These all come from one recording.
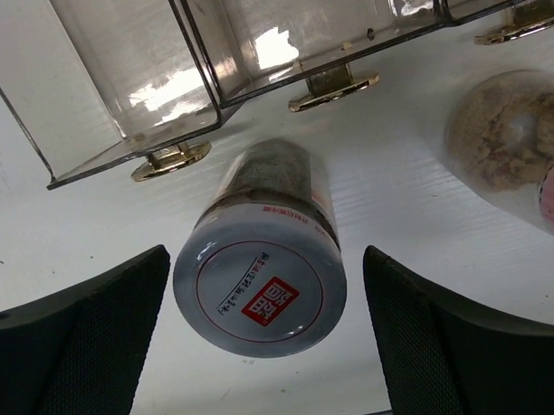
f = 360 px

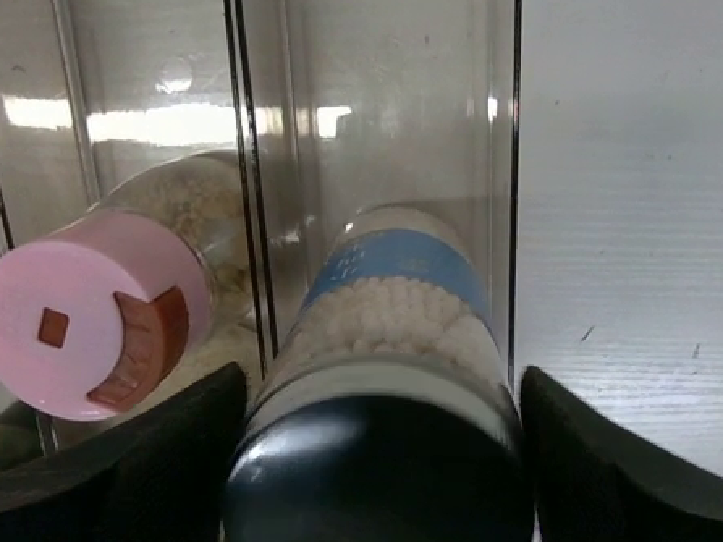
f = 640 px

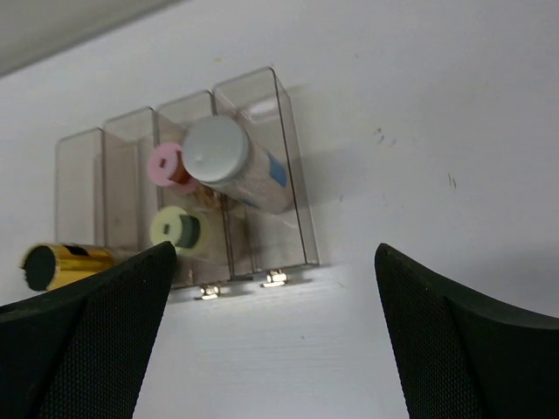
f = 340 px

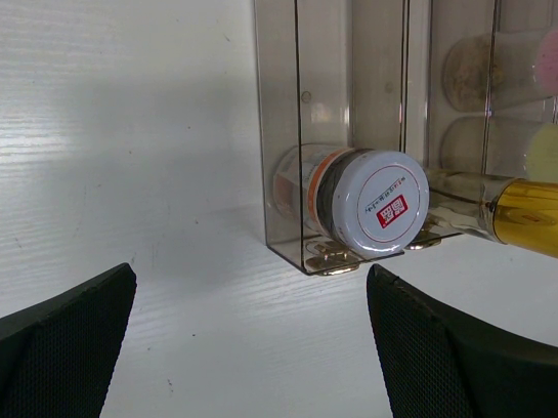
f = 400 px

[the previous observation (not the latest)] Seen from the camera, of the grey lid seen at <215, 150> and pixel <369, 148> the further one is pixel <369, 148>.
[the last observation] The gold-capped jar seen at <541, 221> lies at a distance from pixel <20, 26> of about 30.7 cm.
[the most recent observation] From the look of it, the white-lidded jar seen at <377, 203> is 22.7 cm from the camera.
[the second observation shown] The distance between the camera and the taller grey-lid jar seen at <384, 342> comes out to 12.3 cm.
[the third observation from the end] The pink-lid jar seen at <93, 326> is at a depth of 15.3 cm.
